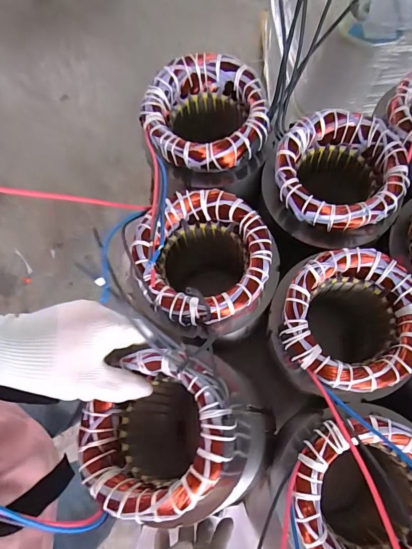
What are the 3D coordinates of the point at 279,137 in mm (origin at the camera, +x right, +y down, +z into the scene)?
(81, -145, 391)

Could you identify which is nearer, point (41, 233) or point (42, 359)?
point (42, 359)

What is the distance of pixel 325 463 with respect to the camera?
267mm

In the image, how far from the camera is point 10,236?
1535mm

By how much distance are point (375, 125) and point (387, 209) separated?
95 millimetres

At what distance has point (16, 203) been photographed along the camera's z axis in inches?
60.07

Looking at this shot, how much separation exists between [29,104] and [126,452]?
188.5cm

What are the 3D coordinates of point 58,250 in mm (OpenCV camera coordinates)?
(-589, -85, 1509)

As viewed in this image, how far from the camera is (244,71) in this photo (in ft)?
1.357

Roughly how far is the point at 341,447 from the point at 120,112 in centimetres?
181.0

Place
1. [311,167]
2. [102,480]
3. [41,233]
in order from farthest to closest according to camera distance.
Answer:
[41,233], [311,167], [102,480]

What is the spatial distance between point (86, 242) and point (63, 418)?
88.8cm

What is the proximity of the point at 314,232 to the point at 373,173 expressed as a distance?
0.094 meters

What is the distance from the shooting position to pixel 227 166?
0.412 m

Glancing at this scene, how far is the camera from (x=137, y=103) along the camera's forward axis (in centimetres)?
176.0

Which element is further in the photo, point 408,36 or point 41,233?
point 41,233

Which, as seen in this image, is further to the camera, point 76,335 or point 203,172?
point 203,172

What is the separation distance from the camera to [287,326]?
0.316 m

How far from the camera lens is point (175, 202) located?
0.369 metres

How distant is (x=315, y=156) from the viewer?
0.426 meters

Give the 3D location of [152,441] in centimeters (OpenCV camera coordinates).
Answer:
(-6.5, 20.5, 41.6)

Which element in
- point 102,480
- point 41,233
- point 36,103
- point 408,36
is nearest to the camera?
point 102,480
